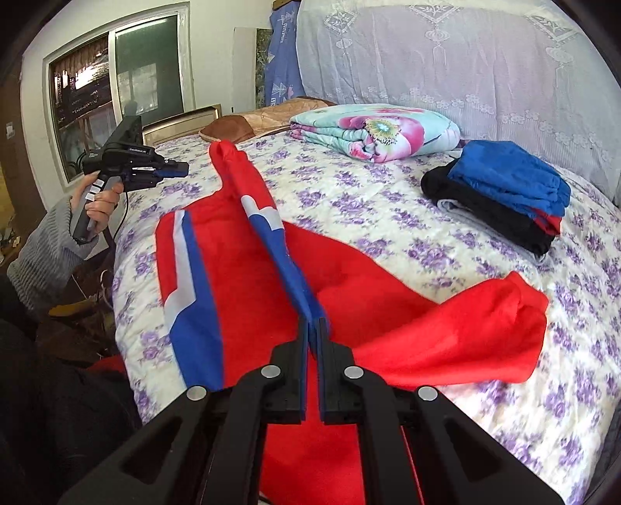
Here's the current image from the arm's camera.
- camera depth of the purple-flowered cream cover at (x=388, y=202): 0.399 m
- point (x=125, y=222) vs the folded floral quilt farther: the folded floral quilt
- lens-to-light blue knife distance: not found
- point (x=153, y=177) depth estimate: 0.324 m
